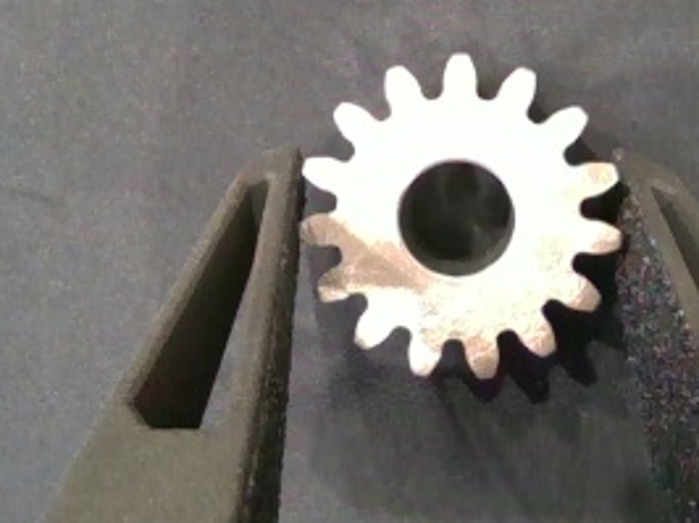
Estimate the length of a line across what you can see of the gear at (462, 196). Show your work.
True span ≈ 3.8 cm
Endpoints: (456, 339), (468, 58)
Apparent span = √((468 − 456)² + (339 − 58)²) = 281 px
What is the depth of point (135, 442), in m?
0.074
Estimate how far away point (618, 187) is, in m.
0.124
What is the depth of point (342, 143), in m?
0.137
